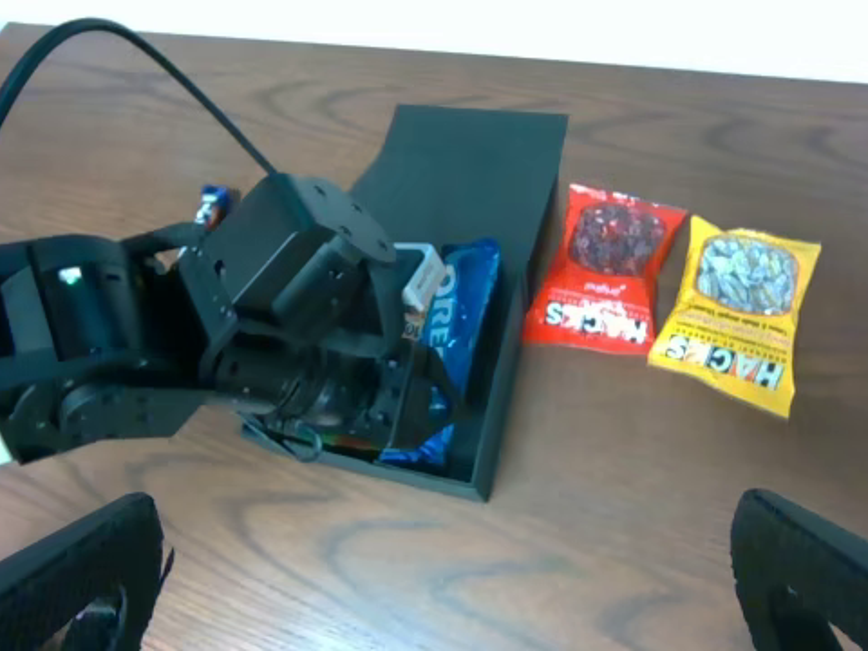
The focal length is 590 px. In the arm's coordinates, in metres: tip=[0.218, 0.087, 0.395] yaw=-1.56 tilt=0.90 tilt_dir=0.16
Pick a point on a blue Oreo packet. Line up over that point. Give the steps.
Blue Oreo packet: at (452, 326)
Spot straight below the gripper: (538, 598)
Offset right in the image ≈ -0.047 m
Offset up in the image ≈ 0.184 m
Image right, in the arm's axes = (cos(yaw), sin(yaw)) = (cos(-1.56), sin(-1.56)) = (0.011, -1.000)
Image up, in the arm's axes = (-sin(yaw), cos(yaw)) = (1.000, 0.011)
Move = offset right × image right + offset up × image up = -0.047 × (0.011, -1.000) + 0.184 × (1.000, 0.011) = (0.183, 0.049) m
New position = tip + move = (0.218, 0.087) + (0.183, 0.049) = (0.401, 0.136) m
Distance to move = √(0.183² + 0.049²) = 0.189 m
Lined up to begin with (within 0.02 m)? 0.189 ≥ 0.02, so no
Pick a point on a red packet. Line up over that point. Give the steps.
Red packet: at (590, 313)
Spot straight below the gripper: (538, 598)
Offset right in the image ≈ 0.061 m
Offset up in the image ≈ 0.228 m
Image right, in the arm's axes = (cos(yaw), sin(yaw)) = (cos(-1.56), sin(-1.56)) = (0.011, -1.000)
Image up, in the arm's axes = (-sin(yaw), cos(yaw)) = (1.000, 0.011)
Move = offset right × image right + offset up × image up = 0.061 × (0.011, -1.000) + 0.228 × (1.000, 0.011) = (0.229, -0.058) m
New position = tip + move = (0.218, 0.087) + (0.229, -0.058) = (0.447, 0.029) m
Distance to move = √(0.229² + (-0.058)²) = 0.236 m
Lined up to begin with (within 0.02 m)? 0.236 ≥ 0.02, so no
